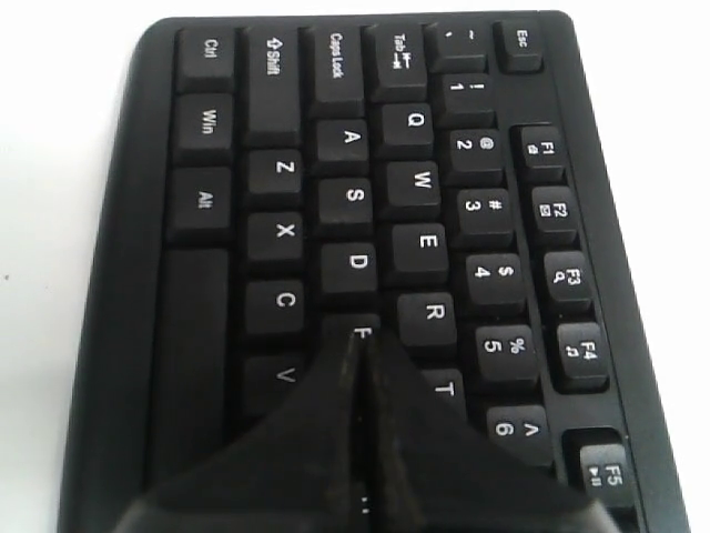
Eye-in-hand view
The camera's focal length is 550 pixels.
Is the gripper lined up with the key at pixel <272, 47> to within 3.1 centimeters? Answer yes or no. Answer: No
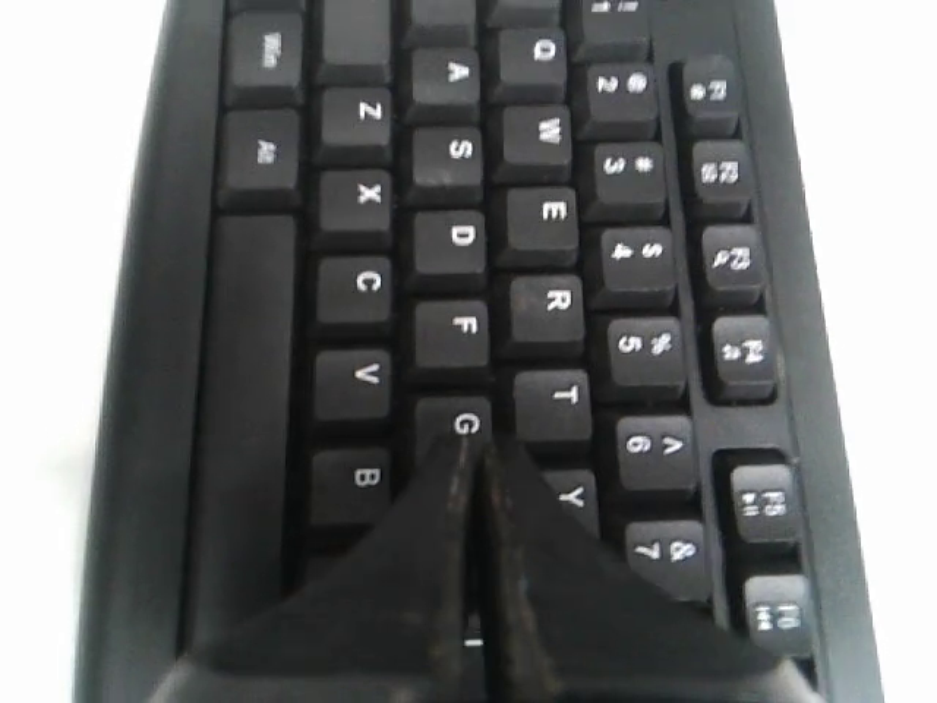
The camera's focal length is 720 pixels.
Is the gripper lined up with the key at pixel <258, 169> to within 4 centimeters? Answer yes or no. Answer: No
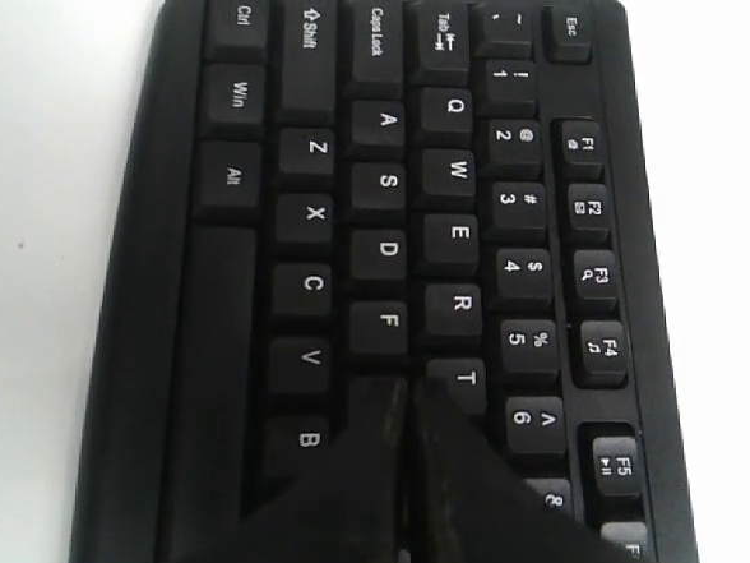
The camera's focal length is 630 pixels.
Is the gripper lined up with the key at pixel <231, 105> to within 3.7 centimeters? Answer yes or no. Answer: No
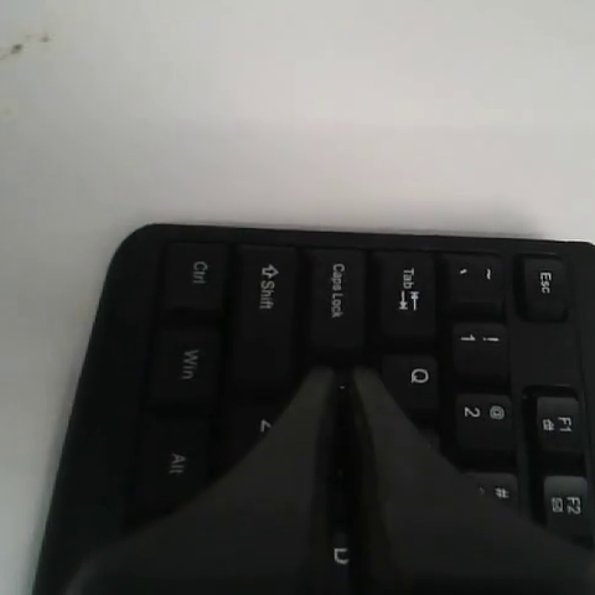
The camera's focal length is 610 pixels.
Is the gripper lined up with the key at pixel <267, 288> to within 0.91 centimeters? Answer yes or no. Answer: No
